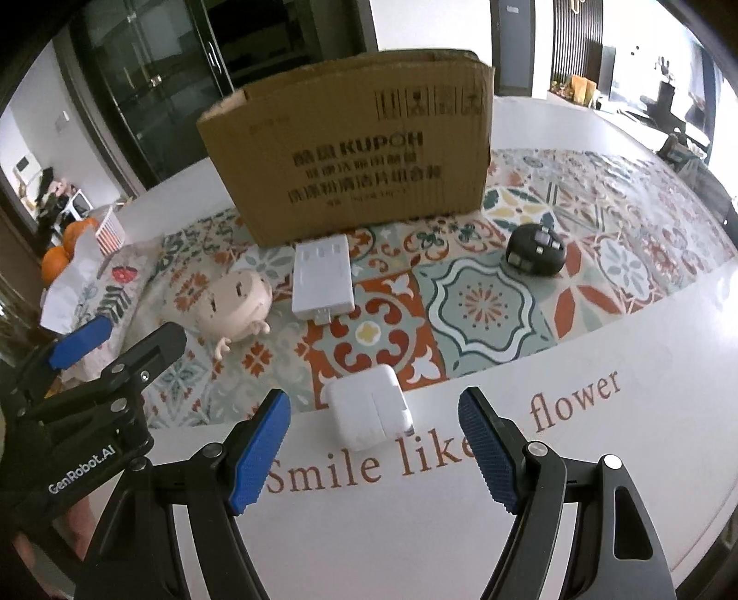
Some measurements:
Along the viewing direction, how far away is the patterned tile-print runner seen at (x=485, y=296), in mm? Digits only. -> 215
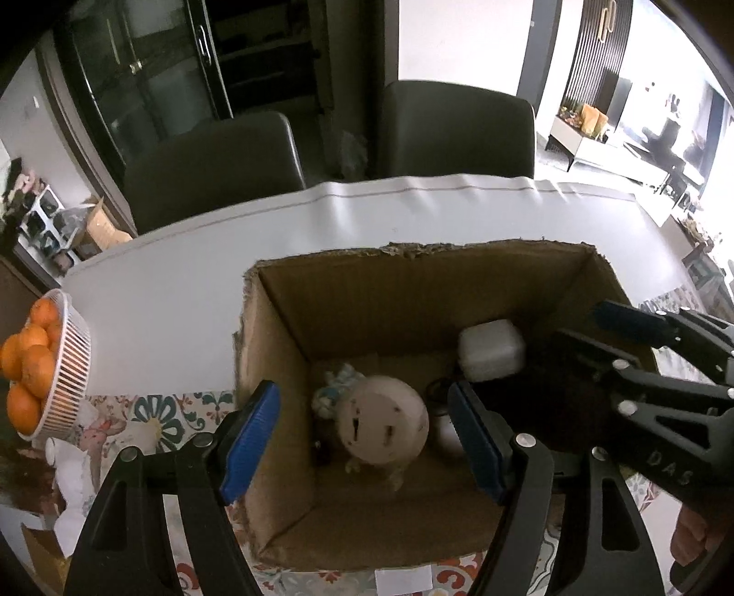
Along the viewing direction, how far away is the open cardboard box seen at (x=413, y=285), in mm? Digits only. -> 167
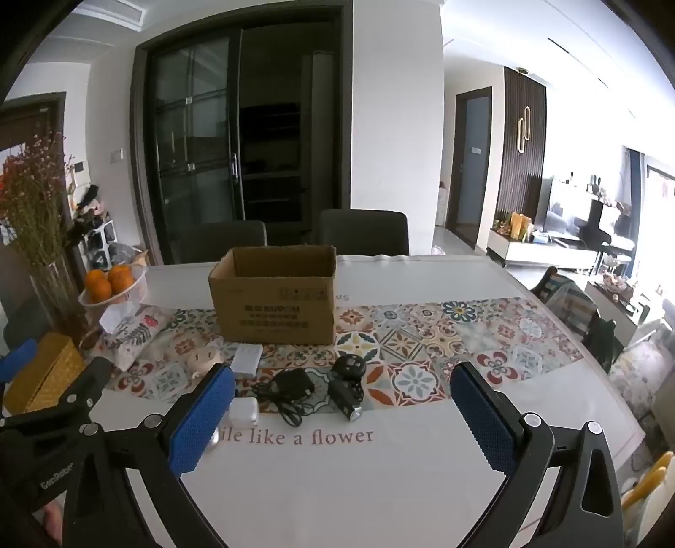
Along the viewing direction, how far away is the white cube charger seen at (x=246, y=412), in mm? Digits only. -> 333
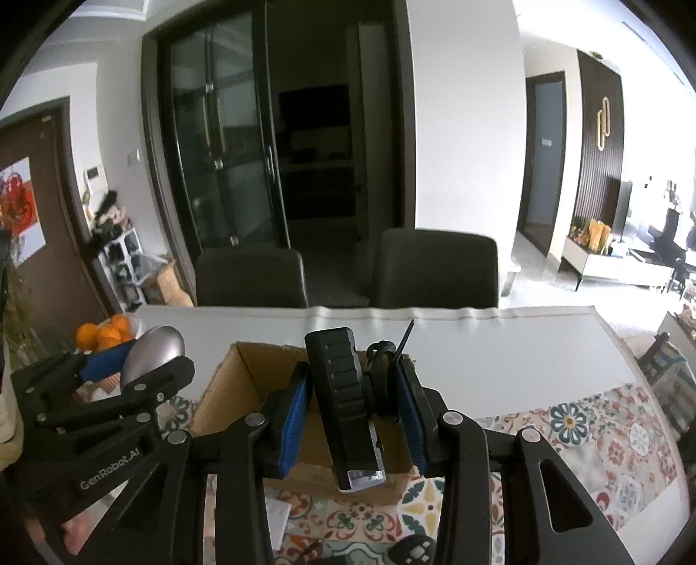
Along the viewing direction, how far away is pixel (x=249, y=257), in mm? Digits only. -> 680
